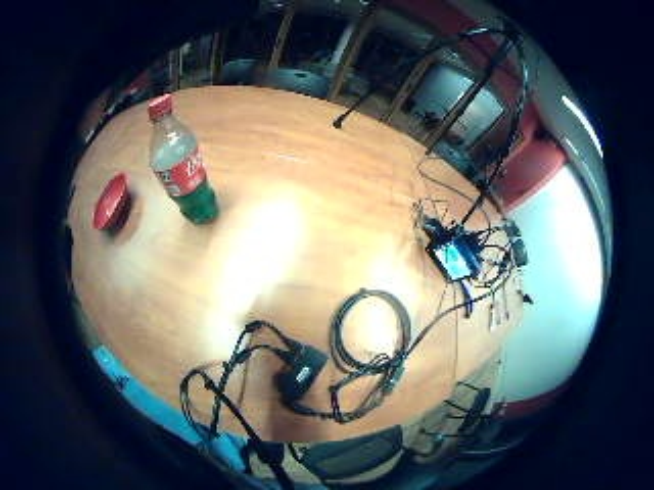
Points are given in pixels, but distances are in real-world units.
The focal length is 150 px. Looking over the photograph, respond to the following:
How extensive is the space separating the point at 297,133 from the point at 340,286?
18.05 inches

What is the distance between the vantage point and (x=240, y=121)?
387mm

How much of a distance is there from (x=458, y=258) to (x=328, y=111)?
2.384 ft

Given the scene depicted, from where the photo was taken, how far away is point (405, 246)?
35.7cm

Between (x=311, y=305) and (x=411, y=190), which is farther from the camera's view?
(x=411, y=190)

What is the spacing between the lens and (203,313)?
180mm

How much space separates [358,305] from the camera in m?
0.270

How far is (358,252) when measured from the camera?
312 millimetres

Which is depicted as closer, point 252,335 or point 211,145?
point 252,335

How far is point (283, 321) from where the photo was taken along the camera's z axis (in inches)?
8.61

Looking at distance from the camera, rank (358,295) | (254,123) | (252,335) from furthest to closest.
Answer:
(254,123) > (358,295) > (252,335)

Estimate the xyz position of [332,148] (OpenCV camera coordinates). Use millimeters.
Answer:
(0, -271, 434)

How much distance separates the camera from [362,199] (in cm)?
37.7

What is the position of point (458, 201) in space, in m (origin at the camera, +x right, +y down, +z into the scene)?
(0.599, -0.165, 0.586)

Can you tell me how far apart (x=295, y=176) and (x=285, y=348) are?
349 millimetres

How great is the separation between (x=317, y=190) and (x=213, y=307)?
0.308 metres

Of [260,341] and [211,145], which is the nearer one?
[260,341]

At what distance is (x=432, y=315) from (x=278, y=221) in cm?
40.9

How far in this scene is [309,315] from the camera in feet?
0.773

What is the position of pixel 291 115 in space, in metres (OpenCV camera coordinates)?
(-0.151, -0.449, 0.467)

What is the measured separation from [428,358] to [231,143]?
73.7 cm

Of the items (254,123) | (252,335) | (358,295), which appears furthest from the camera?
(254,123)

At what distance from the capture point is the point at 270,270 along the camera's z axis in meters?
0.246
